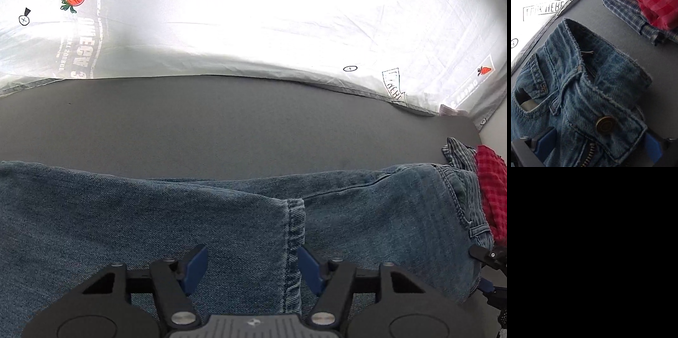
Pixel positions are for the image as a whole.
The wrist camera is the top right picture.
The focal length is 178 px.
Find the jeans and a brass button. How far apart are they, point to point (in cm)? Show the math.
Jeans: pixel (582, 92), depth: about 12.9 cm
Brass button: pixel (607, 123), depth: about 11.9 cm
Difference across the image: about 2.7 cm
Depth difference = 12.9 - 11.9 = 1.0 cm
Total distance = sqrt(difference across the image^2 + depth difference^2) = sqrt(2.7^2 + 1.0^2) = 2.9 cm
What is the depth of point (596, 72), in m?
0.144
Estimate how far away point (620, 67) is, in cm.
13.4
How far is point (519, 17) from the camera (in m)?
0.376
